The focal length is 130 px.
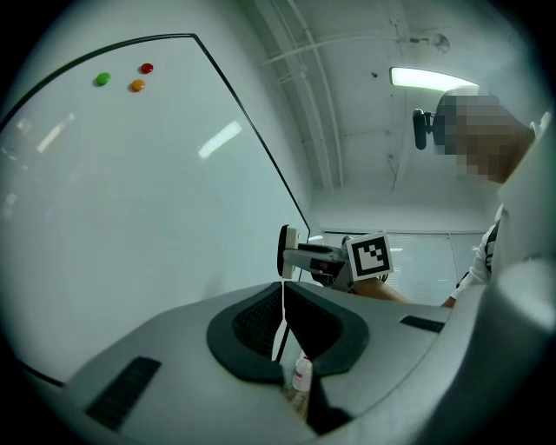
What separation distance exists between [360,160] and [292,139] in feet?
4.524

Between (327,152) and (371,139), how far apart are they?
2.605ft

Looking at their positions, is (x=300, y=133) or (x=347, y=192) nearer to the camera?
(x=300, y=133)

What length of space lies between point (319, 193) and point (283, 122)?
166.6 cm

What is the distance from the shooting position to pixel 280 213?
0.594 meters

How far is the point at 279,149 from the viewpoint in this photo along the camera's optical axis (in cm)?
135.8

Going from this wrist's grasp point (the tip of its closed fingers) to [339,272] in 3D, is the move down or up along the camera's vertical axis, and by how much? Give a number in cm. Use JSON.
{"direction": "down", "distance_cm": 3.7}

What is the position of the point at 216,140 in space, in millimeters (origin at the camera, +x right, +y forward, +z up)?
(-172, 303, 213)

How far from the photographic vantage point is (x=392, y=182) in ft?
6.774

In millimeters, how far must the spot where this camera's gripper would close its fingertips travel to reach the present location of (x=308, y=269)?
124

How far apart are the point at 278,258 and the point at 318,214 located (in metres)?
2.353

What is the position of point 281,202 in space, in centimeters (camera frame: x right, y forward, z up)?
(0.8, 60.8, 7.9)

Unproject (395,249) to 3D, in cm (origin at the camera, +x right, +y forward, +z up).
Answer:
(176.9, 159.6, -46.5)

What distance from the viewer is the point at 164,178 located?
203 mm

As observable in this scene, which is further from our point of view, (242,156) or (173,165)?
(242,156)

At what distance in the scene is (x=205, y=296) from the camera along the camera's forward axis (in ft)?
0.876

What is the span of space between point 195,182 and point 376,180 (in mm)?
3061

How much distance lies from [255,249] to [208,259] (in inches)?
7.09

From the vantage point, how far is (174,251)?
219 millimetres

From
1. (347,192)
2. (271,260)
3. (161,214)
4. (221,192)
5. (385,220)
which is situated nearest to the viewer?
(161,214)

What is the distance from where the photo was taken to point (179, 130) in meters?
0.214

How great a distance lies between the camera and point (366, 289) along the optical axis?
0.193m

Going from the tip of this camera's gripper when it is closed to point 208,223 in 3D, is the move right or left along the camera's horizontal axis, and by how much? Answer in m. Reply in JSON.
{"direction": "left", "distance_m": 0.182}

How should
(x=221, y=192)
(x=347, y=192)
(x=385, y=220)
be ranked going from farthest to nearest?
(x=347, y=192)
(x=385, y=220)
(x=221, y=192)

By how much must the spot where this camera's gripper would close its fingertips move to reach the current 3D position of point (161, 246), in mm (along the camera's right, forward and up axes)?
(-237, 87, 0)

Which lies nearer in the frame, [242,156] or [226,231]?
[226,231]

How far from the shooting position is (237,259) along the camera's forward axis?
369mm
